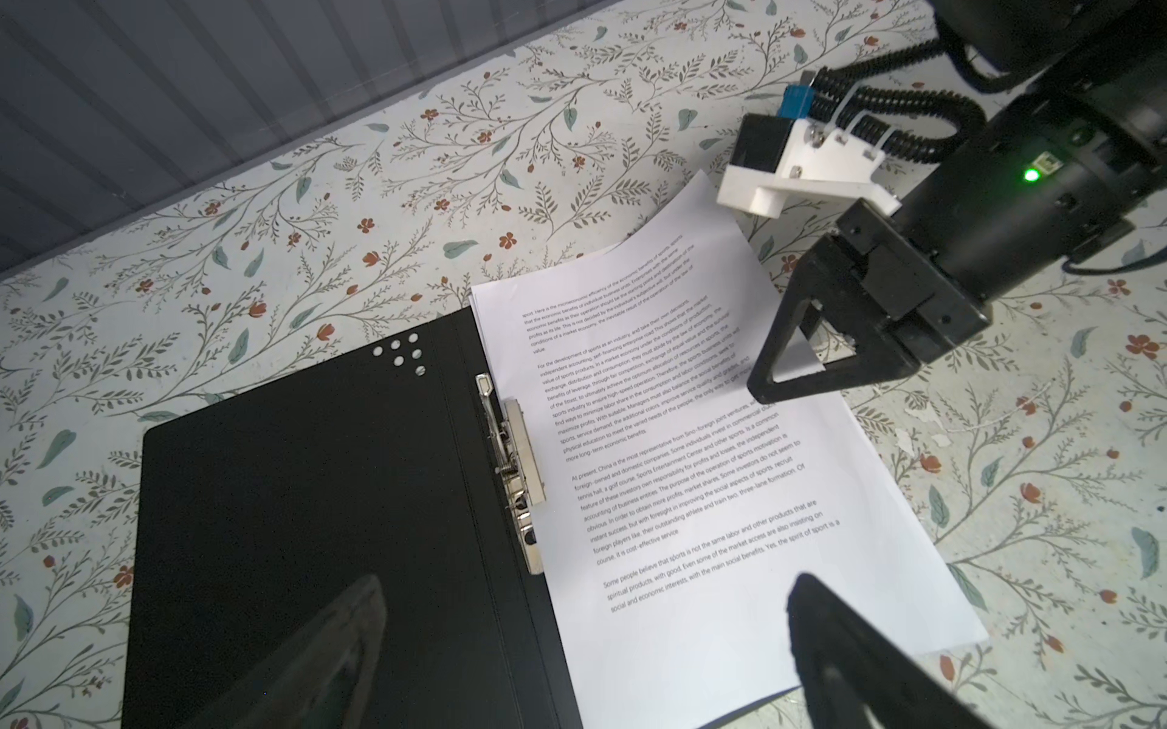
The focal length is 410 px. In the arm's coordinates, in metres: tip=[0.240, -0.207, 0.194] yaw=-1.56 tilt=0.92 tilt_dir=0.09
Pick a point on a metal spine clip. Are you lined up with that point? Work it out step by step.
Metal spine clip: pixel (517, 466)
Going straight down, the gripper lands at: (607, 586)
Error right in the picture ~ -0.060 m
Error up in the picture ~ 0.069 m
Picture right, in the arm's axes = (cos(yaw), sin(yaw)) = (cos(-1.56), sin(-1.56)) = (0.011, -1.000)
Picture up, in the arm's axes = (-sin(yaw), cos(yaw)) = (1.000, 0.011)
Move = error right * picture right + error up * picture up = -0.060 * (0.011, -1.000) + 0.069 * (1.000, 0.011) = (0.068, 0.061) m
Goal = tip + move = (0.240, -0.207) + (0.068, 0.061) = (0.308, -0.146) m
Length of the move = sqrt(0.068**2 + 0.061**2) = 0.091 m
Lined up (within 0.02 m)? 0.091 >= 0.02, so no
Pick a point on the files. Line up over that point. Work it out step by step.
Files: pixel (695, 472)
Going straight down, the gripper lands at: (607, 586)
Error right in the picture ~ 0.061 m
Error up in the picture ~ 0.063 m
Picture right, in the arm's axes = (cos(yaw), sin(yaw)) = (cos(-1.56), sin(-1.56)) = (0.011, -1.000)
Picture up, in the arm's axes = (-sin(yaw), cos(yaw)) = (1.000, 0.011)
Move = error right * picture right + error up * picture up = 0.061 * (0.011, -1.000) + 0.063 * (1.000, 0.011) = (0.064, -0.060) m
Goal = tip + move = (0.240, -0.207) + (0.064, -0.060) = (0.304, -0.267) m
Length of the move = sqrt(0.064**2 + (-0.060)**2) = 0.088 m
Already lined up (within 0.02 m)? 0.088 >= 0.02, so no
